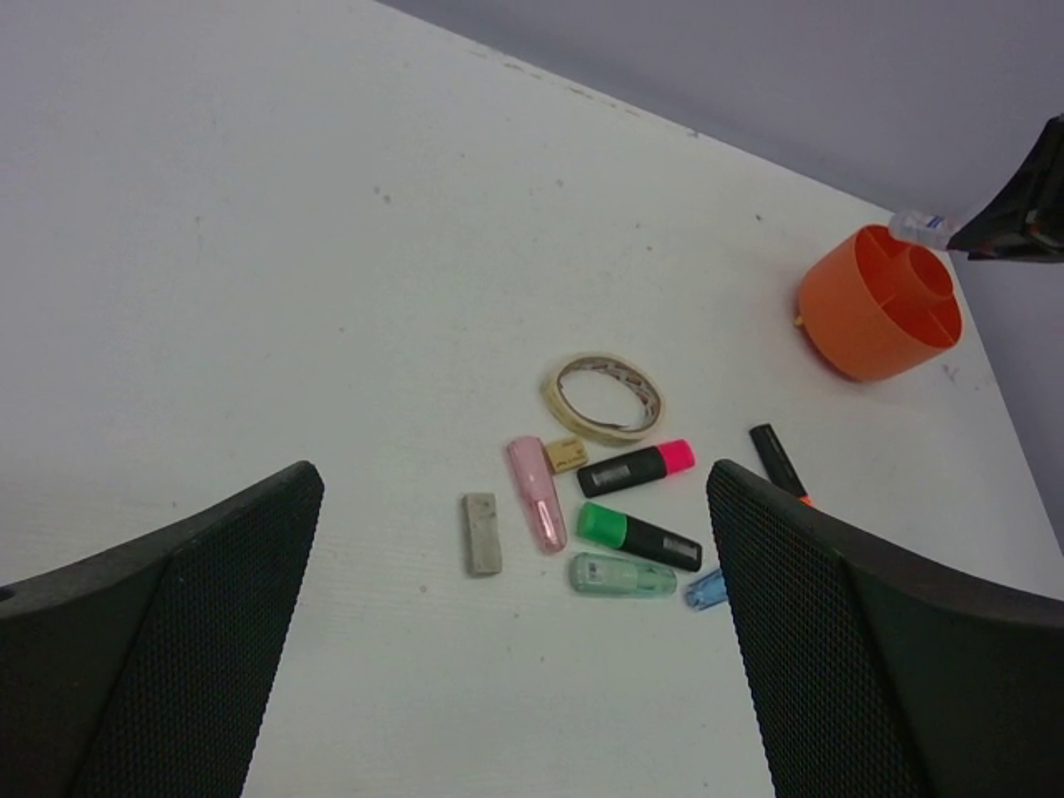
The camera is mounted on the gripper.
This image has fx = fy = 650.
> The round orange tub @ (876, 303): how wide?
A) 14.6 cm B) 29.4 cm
A
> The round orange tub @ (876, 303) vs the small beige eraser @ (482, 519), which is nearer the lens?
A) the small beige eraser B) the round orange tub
A
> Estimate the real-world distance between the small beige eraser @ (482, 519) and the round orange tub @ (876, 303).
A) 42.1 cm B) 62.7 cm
A
